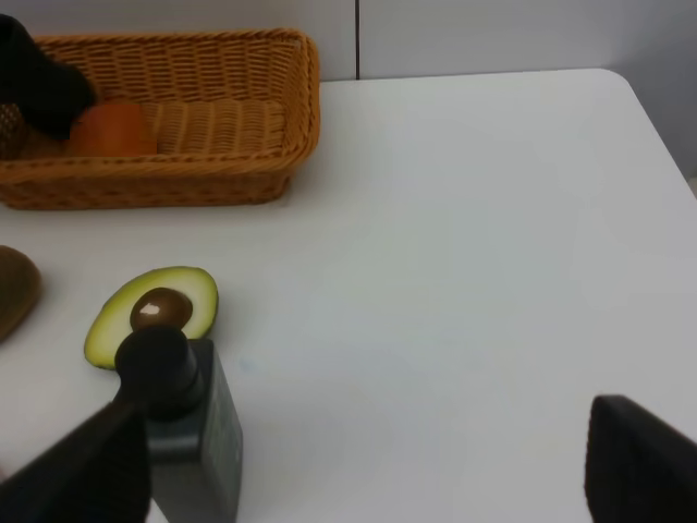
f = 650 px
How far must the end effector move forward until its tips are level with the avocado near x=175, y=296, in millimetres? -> Still 290mm.
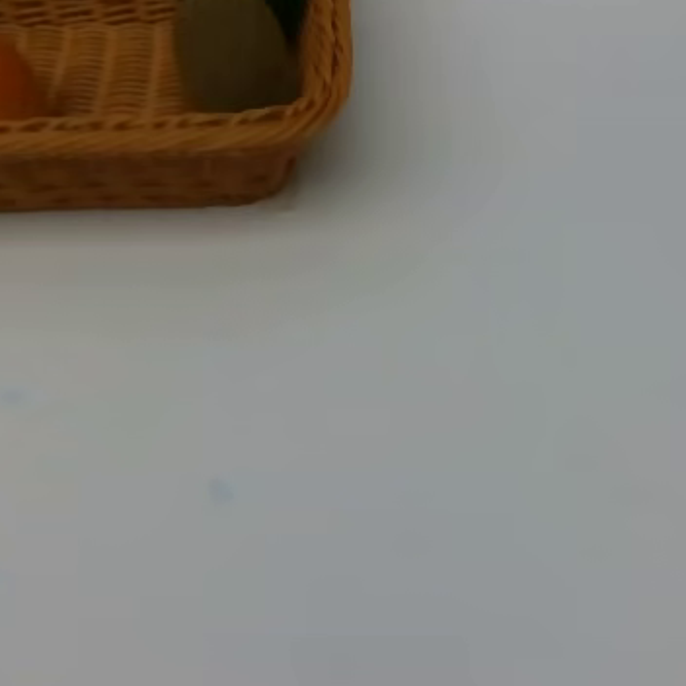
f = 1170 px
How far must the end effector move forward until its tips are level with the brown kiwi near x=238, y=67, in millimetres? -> Still 437mm.
